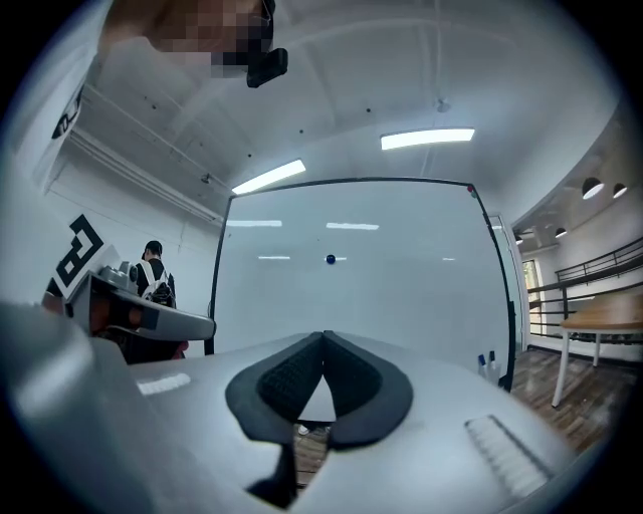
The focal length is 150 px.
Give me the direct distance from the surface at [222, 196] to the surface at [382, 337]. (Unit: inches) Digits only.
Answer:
132.9
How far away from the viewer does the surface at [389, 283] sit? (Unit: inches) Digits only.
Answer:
17.5
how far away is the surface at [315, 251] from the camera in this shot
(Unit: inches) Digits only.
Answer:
19.7
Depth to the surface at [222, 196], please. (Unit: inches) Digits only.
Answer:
101.1
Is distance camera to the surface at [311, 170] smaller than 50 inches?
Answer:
No
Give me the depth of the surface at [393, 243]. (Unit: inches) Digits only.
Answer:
18.8
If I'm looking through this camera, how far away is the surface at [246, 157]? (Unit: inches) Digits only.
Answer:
88.8
